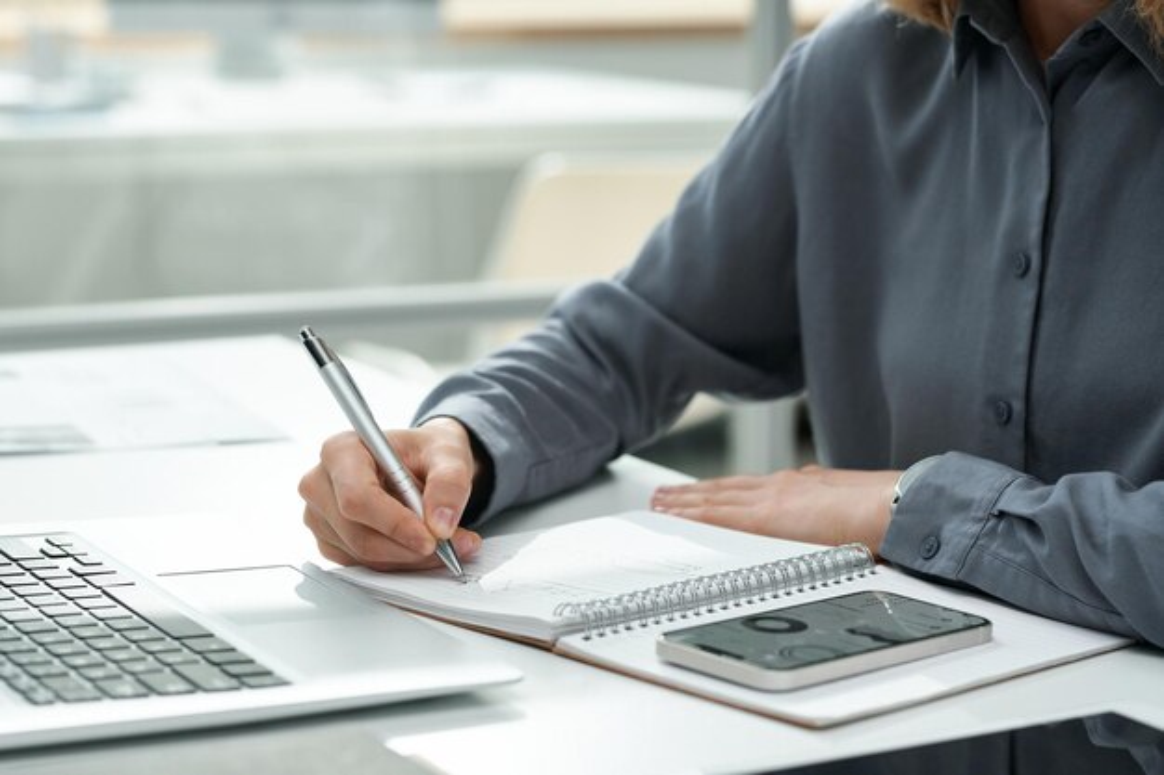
The estimated depth of the spiral notebook from the camera is 4.3 ft.
The photo places the silver pen at a depth of 4.7 ft.
Physically, out of the spiral notebook and the silver pen, the larger is the spiral notebook.
The range from the camera to the smartphone is 4.1 ft.
